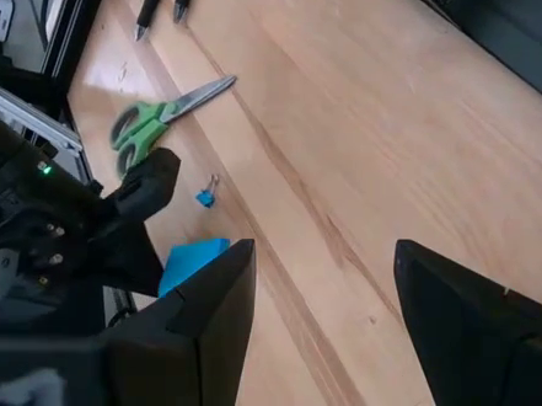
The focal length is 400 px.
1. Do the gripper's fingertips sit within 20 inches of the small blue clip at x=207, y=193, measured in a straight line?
Yes.
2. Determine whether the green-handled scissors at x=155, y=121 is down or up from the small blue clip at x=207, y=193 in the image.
Up.
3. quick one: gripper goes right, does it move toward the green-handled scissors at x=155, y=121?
No.
